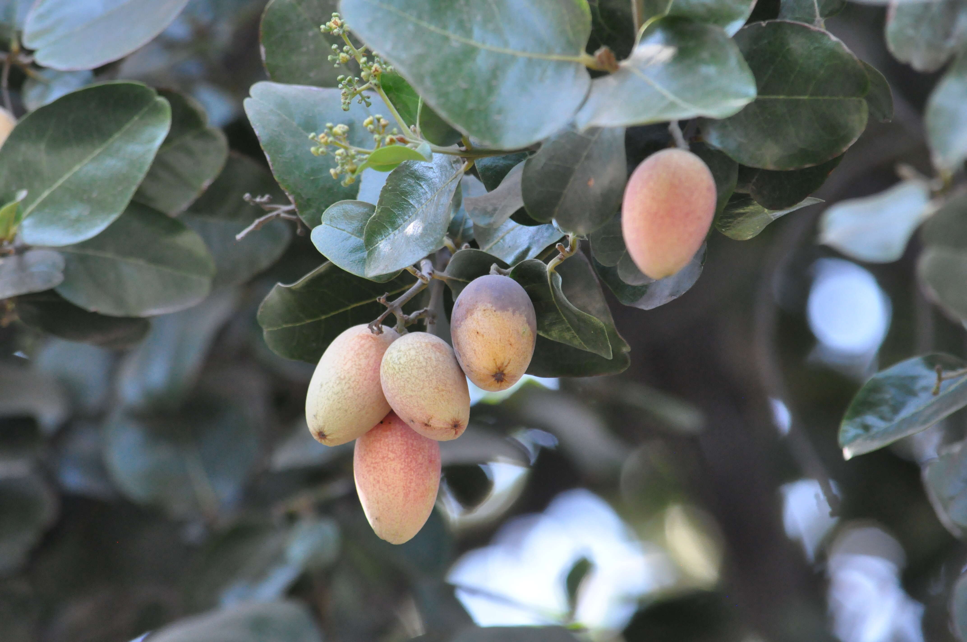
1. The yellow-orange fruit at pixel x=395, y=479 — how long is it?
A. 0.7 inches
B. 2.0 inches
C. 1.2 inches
C
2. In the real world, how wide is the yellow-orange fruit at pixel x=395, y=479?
0.7 inches
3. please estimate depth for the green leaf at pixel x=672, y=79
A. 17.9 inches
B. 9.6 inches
B
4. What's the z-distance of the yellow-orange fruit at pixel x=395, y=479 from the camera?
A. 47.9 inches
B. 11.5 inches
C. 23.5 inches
B
